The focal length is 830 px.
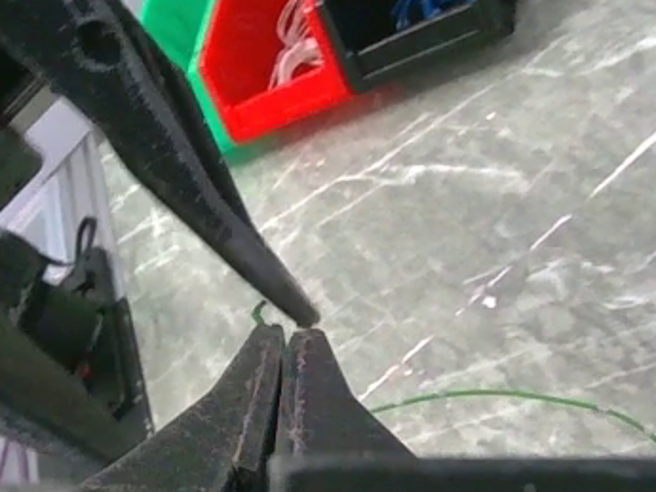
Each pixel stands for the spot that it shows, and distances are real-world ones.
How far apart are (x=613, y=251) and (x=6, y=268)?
1.405 ft

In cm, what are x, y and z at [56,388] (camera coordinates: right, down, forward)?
(-6.3, 3.3, 19.1)

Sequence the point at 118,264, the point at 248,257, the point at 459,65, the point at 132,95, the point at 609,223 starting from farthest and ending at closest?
the point at 118,264, the point at 459,65, the point at 609,223, the point at 248,257, the point at 132,95

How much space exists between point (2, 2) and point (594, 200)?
1.171 feet

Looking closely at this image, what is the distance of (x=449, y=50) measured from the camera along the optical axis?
52.9 centimetres

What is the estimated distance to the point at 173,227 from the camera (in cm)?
70.8

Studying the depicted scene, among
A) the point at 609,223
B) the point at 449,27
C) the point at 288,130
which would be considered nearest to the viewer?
the point at 609,223

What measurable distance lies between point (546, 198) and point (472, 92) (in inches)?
4.38

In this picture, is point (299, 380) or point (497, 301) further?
point (497, 301)

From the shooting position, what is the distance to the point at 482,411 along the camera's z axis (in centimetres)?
42.2

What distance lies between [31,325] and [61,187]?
0.30 m

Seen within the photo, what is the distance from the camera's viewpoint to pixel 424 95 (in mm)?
566

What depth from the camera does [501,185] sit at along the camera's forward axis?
1.582ft

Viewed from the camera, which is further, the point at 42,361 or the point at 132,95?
the point at 42,361

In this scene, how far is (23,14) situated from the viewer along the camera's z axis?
0.14m

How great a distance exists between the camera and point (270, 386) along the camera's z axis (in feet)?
0.37

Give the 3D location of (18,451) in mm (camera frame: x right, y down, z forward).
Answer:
(-265, 175, 702)

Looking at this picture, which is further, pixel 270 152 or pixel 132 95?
pixel 270 152

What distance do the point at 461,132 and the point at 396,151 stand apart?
51 mm

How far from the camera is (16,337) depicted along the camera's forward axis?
0.20m

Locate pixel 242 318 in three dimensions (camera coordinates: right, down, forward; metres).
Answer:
(-0.061, 0.051, 0.590)

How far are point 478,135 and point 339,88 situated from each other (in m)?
0.11

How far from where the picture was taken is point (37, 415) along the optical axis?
0.560ft
